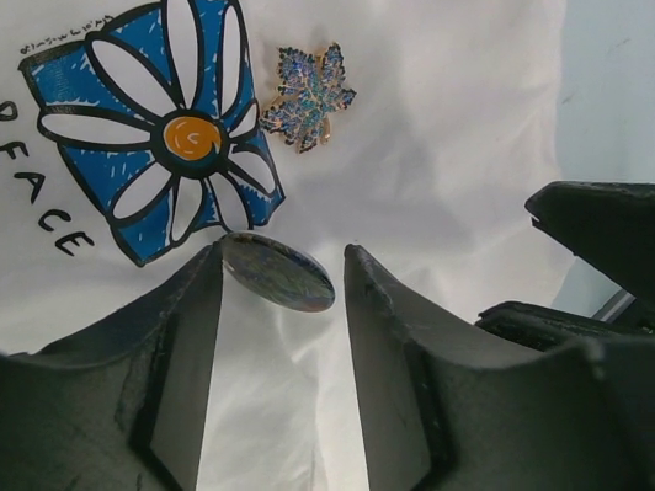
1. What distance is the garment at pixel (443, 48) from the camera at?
Approx. 19.6 centimetres
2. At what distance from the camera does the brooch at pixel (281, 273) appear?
Approx. 15.7 centimetres
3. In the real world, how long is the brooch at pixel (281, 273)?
Approx. 4.1 centimetres
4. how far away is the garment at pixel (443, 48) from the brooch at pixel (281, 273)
Approx. 11.5 centimetres
